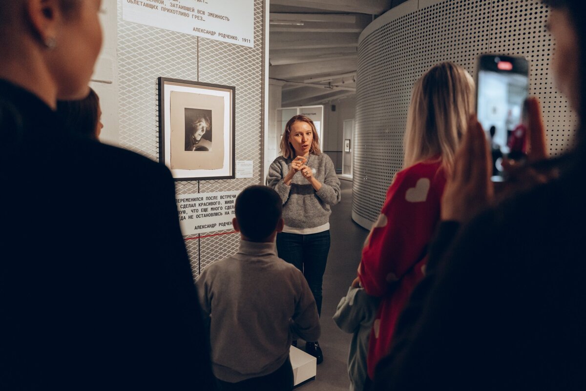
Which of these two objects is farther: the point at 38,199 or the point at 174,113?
the point at 174,113

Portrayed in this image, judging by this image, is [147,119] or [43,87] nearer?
[43,87]

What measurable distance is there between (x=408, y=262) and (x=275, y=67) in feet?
47.8

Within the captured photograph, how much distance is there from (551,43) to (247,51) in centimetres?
411

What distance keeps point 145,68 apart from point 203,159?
68cm

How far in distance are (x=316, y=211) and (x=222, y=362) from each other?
1649 mm

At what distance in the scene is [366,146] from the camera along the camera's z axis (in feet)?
26.7

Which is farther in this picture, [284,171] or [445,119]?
[284,171]

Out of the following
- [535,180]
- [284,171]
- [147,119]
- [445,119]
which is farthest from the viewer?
[284,171]

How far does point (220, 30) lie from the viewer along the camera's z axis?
9.11ft

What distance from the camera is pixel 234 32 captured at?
285 cm

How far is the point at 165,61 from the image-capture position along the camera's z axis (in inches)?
101

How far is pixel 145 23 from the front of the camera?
8.05ft

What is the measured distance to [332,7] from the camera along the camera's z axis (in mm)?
8172

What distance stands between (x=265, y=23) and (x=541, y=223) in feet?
9.72

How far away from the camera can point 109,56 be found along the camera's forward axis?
7.70 ft

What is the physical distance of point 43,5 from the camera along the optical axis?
543mm

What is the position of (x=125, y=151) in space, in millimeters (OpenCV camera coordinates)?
(-226, -59, 544)

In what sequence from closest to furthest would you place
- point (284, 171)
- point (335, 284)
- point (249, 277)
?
1. point (249, 277)
2. point (284, 171)
3. point (335, 284)

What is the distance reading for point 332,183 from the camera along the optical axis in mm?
3342

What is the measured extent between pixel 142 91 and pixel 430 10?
5332mm

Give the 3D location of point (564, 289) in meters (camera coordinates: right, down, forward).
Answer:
(0.27, 0.09, 0.40)

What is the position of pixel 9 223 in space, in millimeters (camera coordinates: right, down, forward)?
(-348, 35, 494)
